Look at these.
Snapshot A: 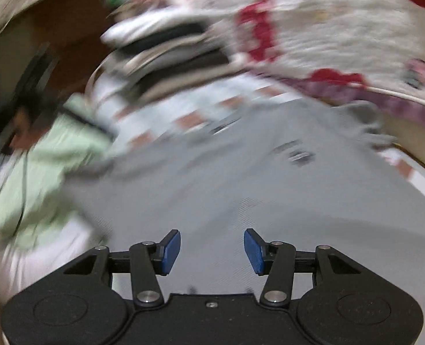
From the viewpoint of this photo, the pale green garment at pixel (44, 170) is 423 mm away.
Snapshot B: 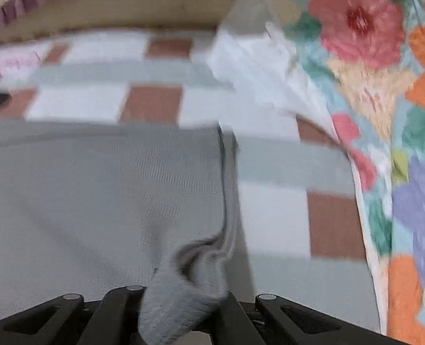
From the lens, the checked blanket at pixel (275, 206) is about 266 mm away.
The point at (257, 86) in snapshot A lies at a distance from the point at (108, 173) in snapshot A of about 494 mm.
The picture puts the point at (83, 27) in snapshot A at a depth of 632 mm.
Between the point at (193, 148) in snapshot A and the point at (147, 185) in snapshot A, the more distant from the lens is the point at (193, 148) in snapshot A.
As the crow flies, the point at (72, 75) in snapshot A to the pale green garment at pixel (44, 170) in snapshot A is 564 mm.
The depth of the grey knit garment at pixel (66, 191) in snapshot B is 253 mm.
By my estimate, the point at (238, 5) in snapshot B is 406 mm from the camera.
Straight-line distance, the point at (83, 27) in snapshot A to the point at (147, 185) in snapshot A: 837 mm.
